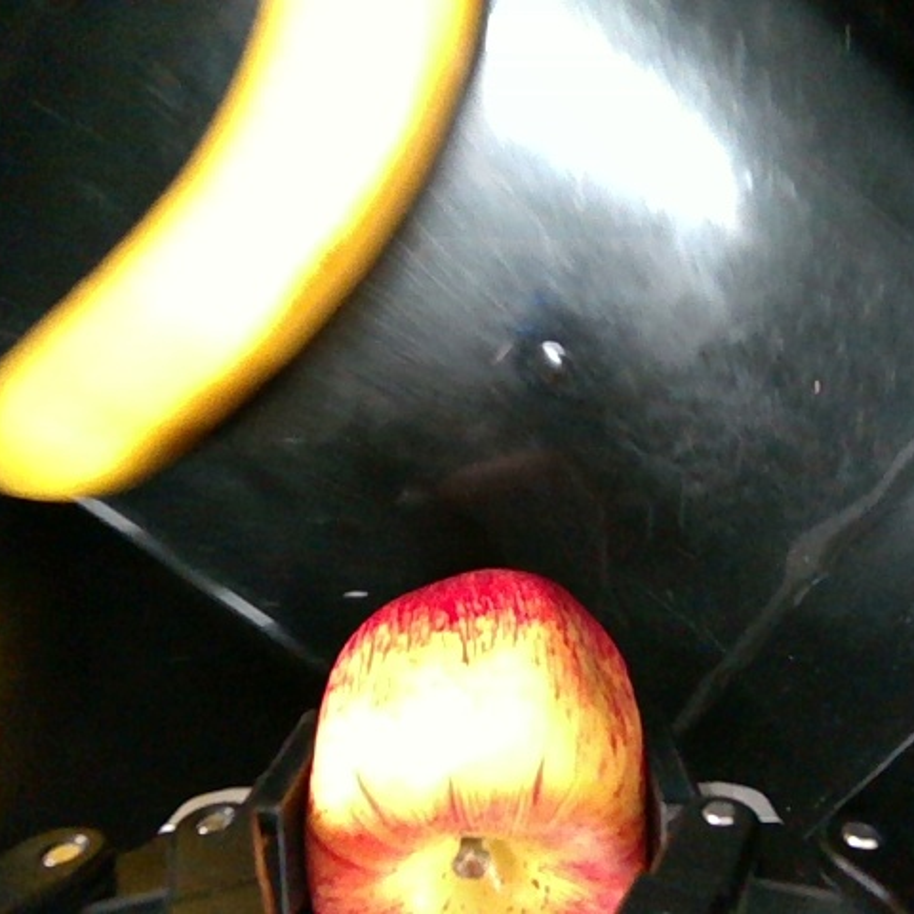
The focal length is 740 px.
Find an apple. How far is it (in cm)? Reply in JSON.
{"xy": [478, 781], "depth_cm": 12.2}
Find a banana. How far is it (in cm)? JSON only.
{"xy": [305, 172], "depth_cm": 14.4}
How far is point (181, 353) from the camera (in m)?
0.155
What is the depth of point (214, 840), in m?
0.108
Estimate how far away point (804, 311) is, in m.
0.184
